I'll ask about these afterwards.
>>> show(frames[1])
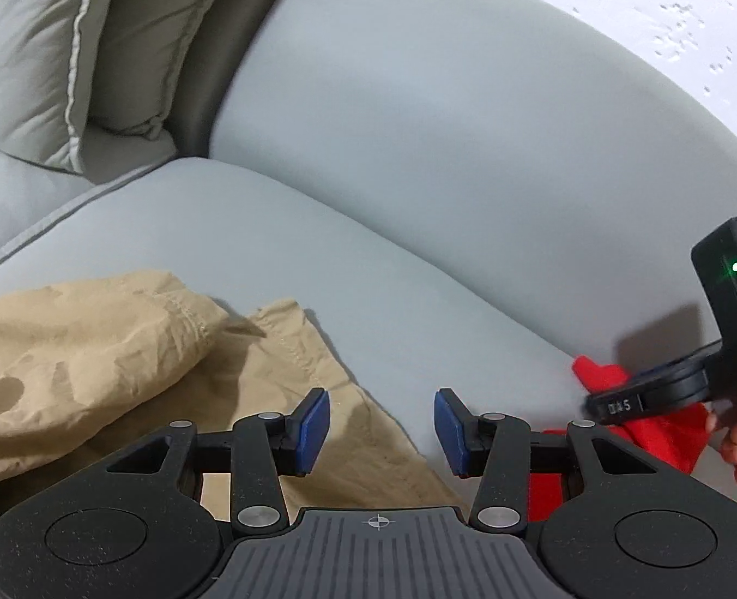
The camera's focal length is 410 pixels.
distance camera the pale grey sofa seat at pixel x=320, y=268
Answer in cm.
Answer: 28.9 centimeters.
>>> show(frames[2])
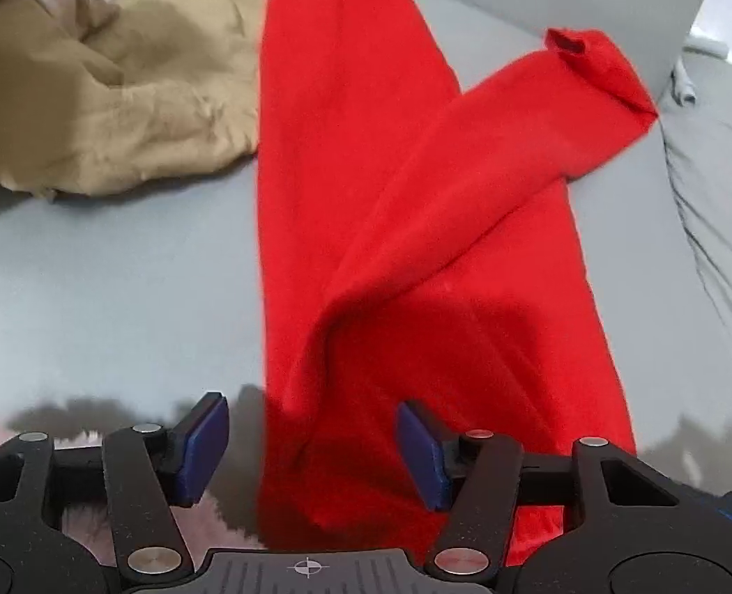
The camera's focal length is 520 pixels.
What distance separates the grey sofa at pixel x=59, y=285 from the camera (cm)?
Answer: 18.3 centimeters.
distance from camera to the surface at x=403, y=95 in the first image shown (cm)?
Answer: 32.2 centimeters.
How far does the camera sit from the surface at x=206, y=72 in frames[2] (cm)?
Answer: 28.2 centimeters.
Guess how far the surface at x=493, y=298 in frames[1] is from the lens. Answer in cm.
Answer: 34.3 centimeters.
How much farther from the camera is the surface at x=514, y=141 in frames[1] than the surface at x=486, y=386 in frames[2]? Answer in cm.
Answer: 7.9 centimeters.
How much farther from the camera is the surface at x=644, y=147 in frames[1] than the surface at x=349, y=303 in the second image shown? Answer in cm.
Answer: 5.4 centimeters.
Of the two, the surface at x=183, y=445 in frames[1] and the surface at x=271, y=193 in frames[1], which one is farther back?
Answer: The surface at x=271, y=193 in frames[1].
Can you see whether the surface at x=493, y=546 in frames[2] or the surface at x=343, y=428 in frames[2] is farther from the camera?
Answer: The surface at x=343, y=428 in frames[2].
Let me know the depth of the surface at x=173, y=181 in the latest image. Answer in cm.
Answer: 23.3 centimeters.
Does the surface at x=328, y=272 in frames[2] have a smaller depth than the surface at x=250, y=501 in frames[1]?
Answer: Nope.
